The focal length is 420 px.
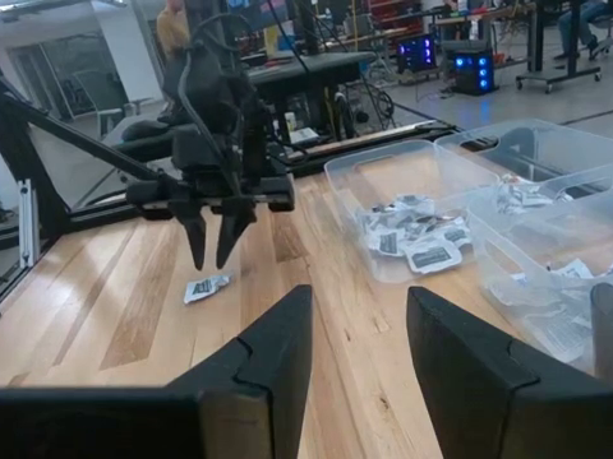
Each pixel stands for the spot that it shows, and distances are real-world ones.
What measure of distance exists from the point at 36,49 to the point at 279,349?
3.75 metres

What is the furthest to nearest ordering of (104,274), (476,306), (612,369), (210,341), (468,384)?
1. (104,274)
2. (210,341)
3. (476,306)
4. (612,369)
5. (468,384)

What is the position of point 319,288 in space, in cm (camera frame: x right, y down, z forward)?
(1.3, 5.8, 40.3)

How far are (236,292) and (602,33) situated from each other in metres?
4.28

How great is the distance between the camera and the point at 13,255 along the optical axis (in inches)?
26.22

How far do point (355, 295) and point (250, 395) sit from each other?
33.7 cm

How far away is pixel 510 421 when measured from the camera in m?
0.06

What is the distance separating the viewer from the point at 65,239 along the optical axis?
2.182ft

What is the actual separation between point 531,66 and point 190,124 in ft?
12.57

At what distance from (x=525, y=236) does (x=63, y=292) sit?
521mm

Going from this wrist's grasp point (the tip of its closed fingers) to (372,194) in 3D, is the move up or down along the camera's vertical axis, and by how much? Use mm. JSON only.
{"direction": "up", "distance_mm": 68}

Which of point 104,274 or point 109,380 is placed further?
point 104,274

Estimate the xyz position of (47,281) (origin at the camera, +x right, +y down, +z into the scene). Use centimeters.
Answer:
(-33.1, 6.6, 53.9)

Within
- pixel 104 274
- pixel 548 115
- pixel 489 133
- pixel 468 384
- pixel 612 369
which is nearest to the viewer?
pixel 468 384

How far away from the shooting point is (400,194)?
22.13 inches

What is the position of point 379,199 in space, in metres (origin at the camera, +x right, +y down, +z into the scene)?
(0.101, -0.041, 0.565)

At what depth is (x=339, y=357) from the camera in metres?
0.32

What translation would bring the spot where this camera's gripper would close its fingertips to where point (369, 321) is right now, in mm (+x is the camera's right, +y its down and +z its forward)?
(39, 59, 238)

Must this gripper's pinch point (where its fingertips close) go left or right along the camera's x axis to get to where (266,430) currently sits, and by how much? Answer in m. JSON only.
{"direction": "left", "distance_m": 0.020}

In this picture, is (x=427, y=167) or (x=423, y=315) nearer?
(x=423, y=315)

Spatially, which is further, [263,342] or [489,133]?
[489,133]

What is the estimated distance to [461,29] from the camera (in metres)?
3.06

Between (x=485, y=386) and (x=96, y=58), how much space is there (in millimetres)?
3739

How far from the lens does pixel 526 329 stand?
0.29m

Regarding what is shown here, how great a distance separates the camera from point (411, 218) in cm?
46.9

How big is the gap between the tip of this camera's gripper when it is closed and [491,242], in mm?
257

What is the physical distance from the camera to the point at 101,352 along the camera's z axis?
15.01 inches
